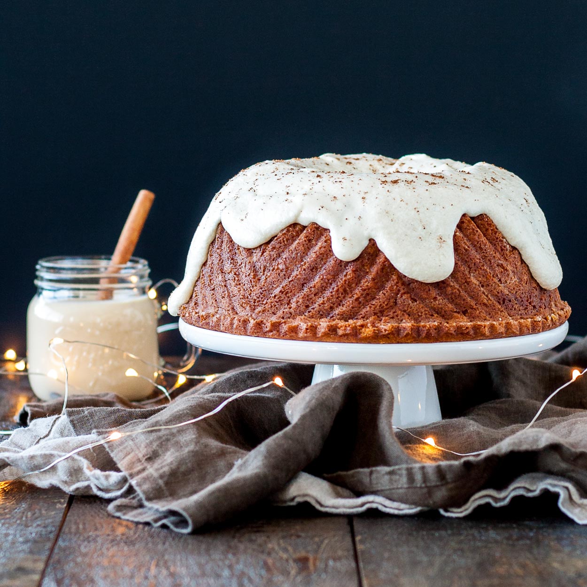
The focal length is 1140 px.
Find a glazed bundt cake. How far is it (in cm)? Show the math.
Position in the image: (374, 254)
Opposite edges: (189, 257), (553, 254)
Apparent size = sqrt((553 - 189)^2 + (257 - 254)^2) = 364 px
Actual size: about 22.8 cm
Depth = focal length * actual size / apparent size = 1140 * 22.8 / 364 = 71.4 cm
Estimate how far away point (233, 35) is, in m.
1.109
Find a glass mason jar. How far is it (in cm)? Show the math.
Position in the image: (96, 321)
Opposite edges: (87, 256), (96, 392)
Apparent size = sqrt((96 - 87)^2 + (392 - 256)^2) = 136 px
Actual size: about 10.9 cm
Depth = focal length * actual size / apparent size = 1140 * 10.9 / 136 = 91.4 cm
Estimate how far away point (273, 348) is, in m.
0.705
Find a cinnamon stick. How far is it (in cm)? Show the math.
Position in the image: (128, 239)
Opposite edges: (101, 298), (148, 190)
Apparent size = sqrt((148 - 101)^2 + (298 - 190)^2) = 118 px
Actual size: about 9.6 cm
Depth = focal length * actual size / apparent size = 1140 * 9.6 / 118 = 92.7 cm
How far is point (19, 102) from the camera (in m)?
1.119
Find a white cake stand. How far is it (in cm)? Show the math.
Position in the image: (379, 359)
Opposite edges: (185, 339), (555, 345)
Apparent size = sqrt((555 - 185)^2 + (345 - 339)^2) = 370 px
Actual size: about 23.0 cm
Depth = focal length * actual size / apparent size = 1140 * 23.0 / 370 = 70.9 cm
